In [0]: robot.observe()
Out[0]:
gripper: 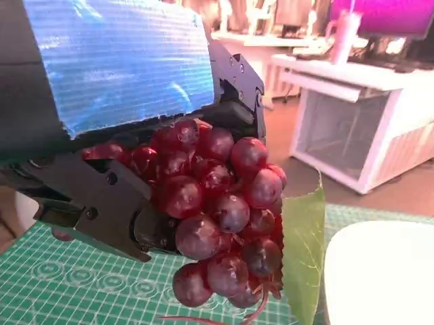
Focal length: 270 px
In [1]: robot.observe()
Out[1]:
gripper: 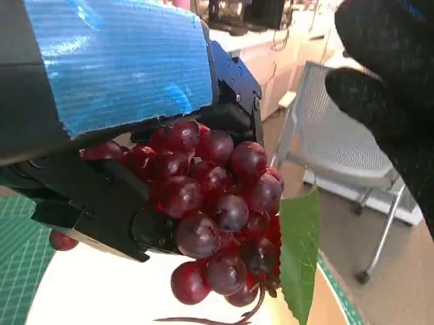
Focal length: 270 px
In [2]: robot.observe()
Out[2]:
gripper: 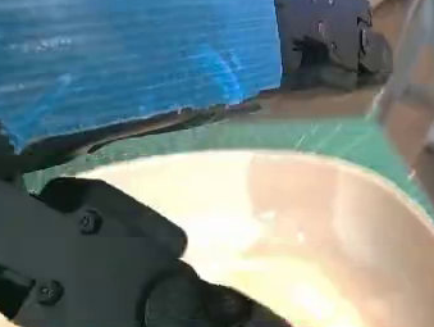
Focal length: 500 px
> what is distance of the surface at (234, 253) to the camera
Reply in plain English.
The depth is 31.0 cm.
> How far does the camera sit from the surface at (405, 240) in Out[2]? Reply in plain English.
Roughly 29.0 cm from the viewpoint.
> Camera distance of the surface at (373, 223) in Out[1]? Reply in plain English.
159.8 cm.
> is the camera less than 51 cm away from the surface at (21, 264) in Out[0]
Yes
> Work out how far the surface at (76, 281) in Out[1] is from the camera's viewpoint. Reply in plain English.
Approximately 23.2 cm.
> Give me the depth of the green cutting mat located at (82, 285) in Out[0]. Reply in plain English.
24.9 cm from the camera.
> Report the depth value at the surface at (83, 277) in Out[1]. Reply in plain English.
The camera is 23.9 cm from the surface at (83, 277) in Out[1].
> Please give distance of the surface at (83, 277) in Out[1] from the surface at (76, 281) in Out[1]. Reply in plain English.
I'd say 0.8 cm.
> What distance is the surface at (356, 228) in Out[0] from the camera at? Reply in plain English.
Somewhere near 24.8 cm.
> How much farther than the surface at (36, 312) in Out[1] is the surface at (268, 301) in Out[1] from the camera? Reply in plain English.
Looks like 8.6 cm.
